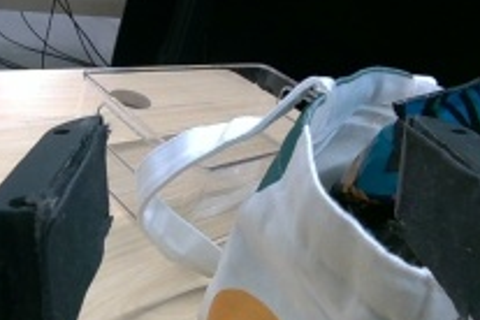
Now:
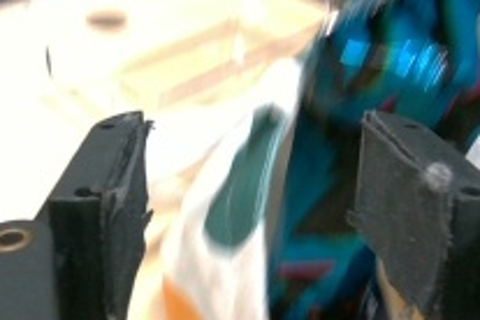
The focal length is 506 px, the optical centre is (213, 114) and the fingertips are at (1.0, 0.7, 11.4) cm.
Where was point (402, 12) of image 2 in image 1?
[445, 107]
